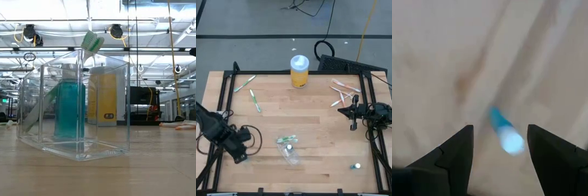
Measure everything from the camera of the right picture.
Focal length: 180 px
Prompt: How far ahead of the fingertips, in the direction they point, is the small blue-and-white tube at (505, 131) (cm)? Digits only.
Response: 6.9

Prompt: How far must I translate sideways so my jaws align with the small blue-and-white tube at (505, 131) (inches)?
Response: right 0.5

